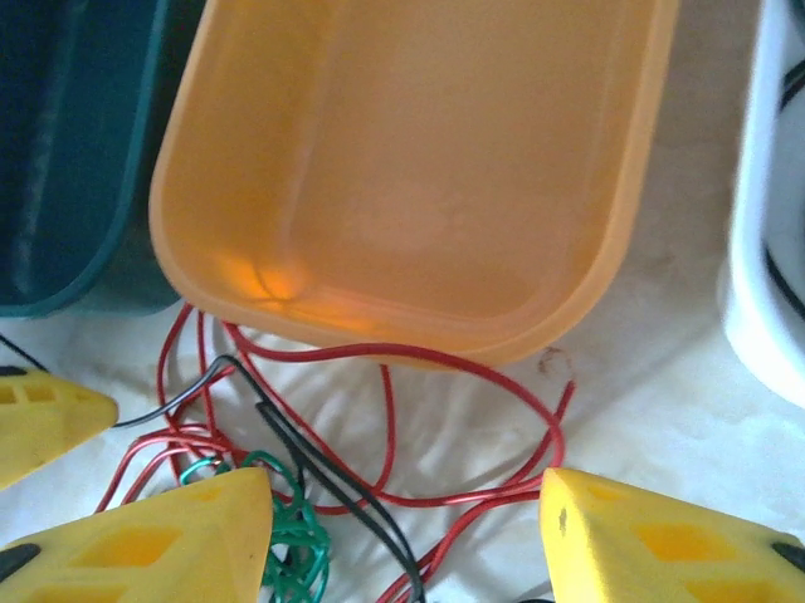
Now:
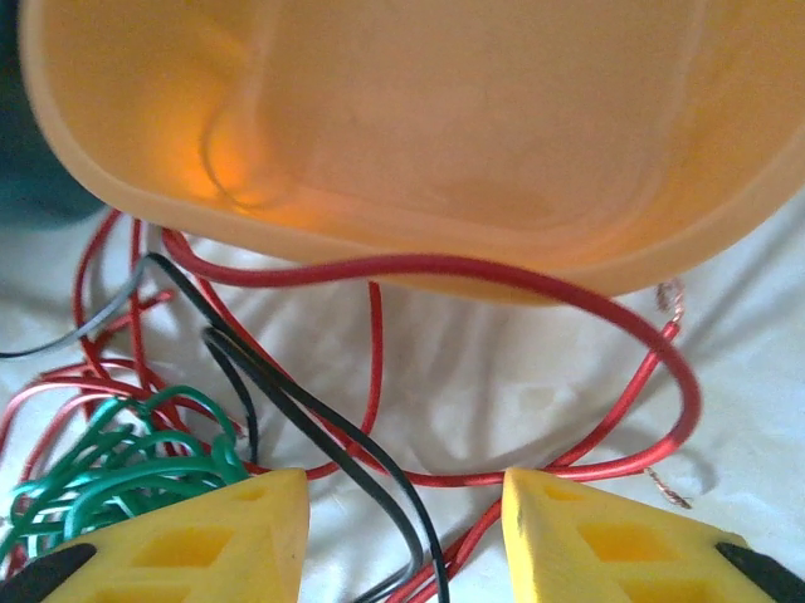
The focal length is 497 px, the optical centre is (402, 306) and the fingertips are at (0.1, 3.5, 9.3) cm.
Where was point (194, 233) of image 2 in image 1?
[250, 326]
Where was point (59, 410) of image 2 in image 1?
[152, 460]
